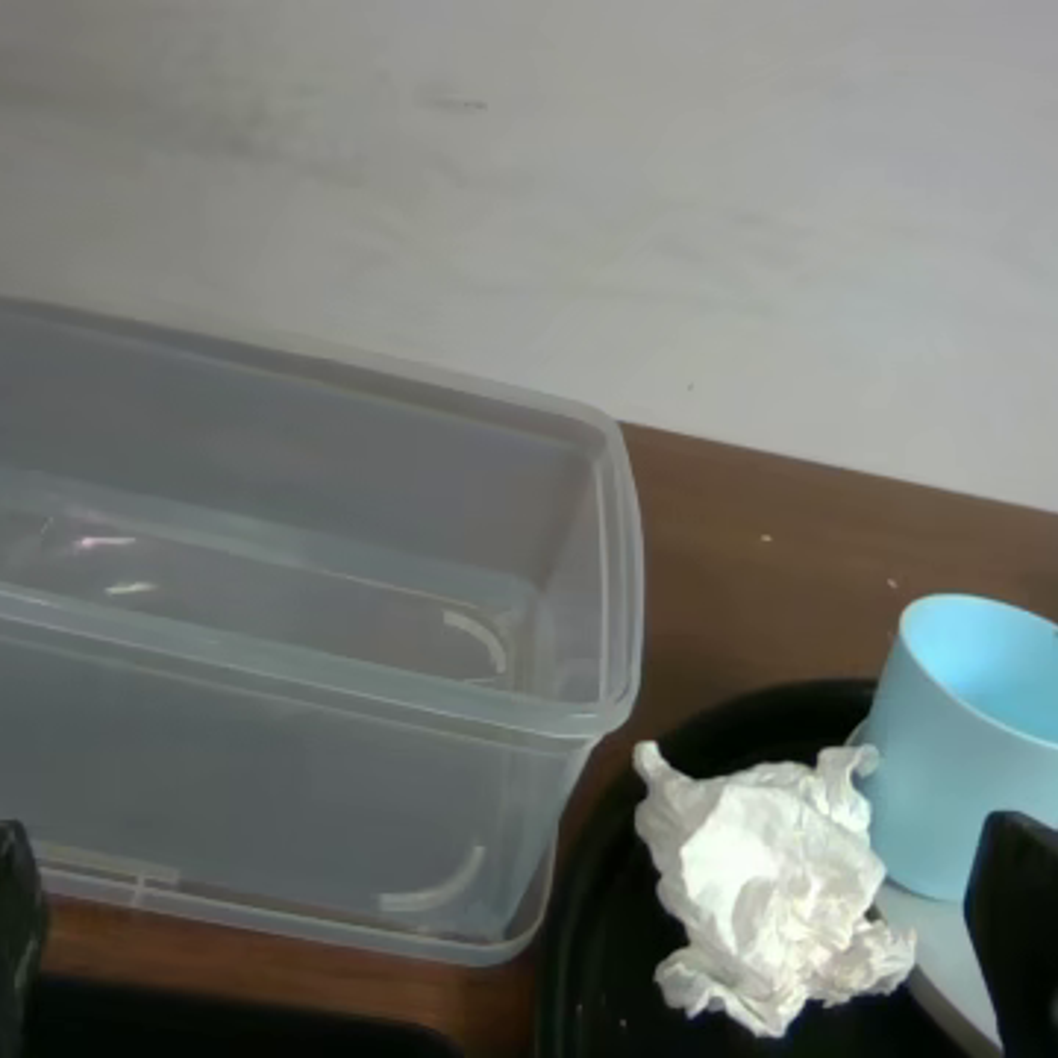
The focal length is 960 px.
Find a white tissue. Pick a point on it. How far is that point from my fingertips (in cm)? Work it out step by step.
Where the fingertips would meet: pixel (503, 868), depth ≈ 9.5 cm
White tissue: pixel (756, 839), depth ≈ 27.7 cm
Ahead = object depth − fingertip depth = 27.7 − 9.5 = 18.2 cm
Right of the fingertips ≈ 7.2 cm
Down from the fingertips ≈ 5.6 cm
Straight-line distance = √(ahead² + right² + down²) = √(18.2² + 7.2² + 5.6²) = 20.4 cm
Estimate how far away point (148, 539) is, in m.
0.41
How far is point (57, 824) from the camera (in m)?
0.27
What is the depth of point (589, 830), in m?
0.31
